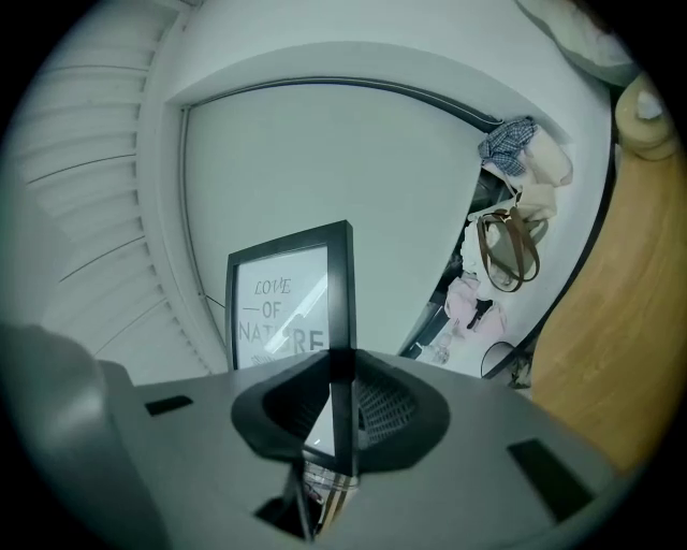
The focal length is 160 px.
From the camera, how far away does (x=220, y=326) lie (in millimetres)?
1625

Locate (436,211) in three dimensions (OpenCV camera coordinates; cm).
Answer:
(41.6, -27.7, 64.5)

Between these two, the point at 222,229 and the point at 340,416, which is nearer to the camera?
the point at 340,416

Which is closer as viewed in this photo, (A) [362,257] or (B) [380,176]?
(B) [380,176]

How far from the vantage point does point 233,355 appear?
138 millimetres

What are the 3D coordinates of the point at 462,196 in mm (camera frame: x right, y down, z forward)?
(531, -344, 592)

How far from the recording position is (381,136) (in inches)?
22.27

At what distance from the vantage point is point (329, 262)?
119 millimetres

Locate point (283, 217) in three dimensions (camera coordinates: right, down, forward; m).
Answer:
(-0.318, -0.293, 0.807)

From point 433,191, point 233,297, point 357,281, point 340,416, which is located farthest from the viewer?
point 357,281

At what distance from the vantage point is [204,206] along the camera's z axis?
0.900m

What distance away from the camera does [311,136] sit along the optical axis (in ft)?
2.014

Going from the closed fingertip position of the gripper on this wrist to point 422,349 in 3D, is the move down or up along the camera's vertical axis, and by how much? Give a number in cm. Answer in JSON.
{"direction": "down", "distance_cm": 39.0}

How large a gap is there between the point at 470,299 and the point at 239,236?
135.1 cm

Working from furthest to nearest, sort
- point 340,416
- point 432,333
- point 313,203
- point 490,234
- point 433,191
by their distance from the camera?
point 432,333, point 313,203, point 433,191, point 490,234, point 340,416

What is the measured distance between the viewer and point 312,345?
0.379ft

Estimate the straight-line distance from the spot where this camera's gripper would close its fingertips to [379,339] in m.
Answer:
0.999

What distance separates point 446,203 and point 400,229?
23.9 centimetres

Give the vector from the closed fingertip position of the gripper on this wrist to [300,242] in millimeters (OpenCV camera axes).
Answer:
(-28, -78, 21)

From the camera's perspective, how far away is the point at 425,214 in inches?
26.01

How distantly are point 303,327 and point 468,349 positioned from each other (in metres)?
0.919

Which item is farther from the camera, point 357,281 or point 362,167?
point 357,281

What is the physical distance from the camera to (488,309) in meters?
0.575

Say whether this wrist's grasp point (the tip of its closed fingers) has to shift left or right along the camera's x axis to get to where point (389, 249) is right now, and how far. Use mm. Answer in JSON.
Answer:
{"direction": "right", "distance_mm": 225}

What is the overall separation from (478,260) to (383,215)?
451 millimetres

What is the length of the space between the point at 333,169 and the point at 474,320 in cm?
96.2

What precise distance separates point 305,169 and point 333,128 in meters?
0.229
